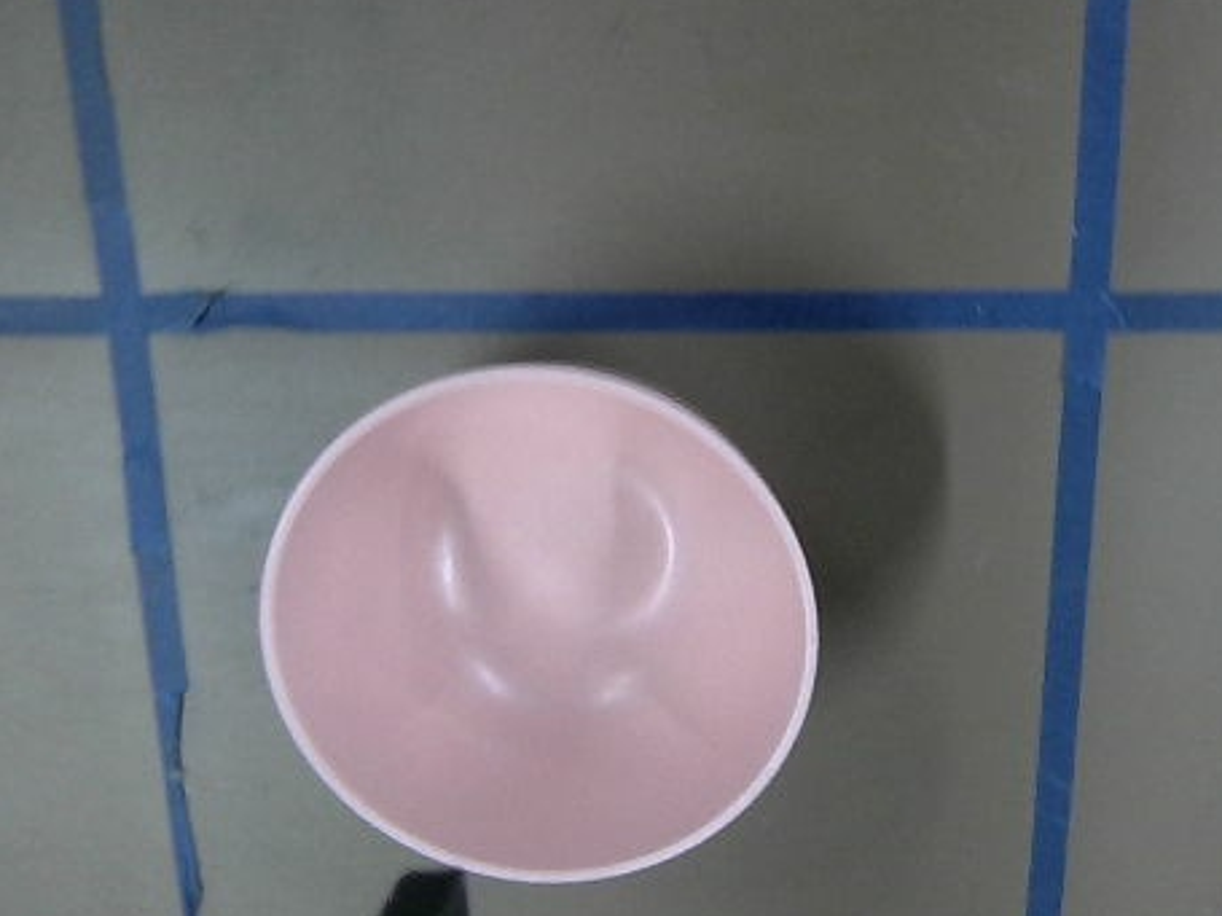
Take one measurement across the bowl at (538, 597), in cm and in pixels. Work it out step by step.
True span ≈ 11.8 cm
Edges: (261, 623), (815, 623)
Apparent span = 815 - 261 = 554 px
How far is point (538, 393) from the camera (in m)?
0.30
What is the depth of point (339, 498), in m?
0.28
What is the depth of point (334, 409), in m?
0.31
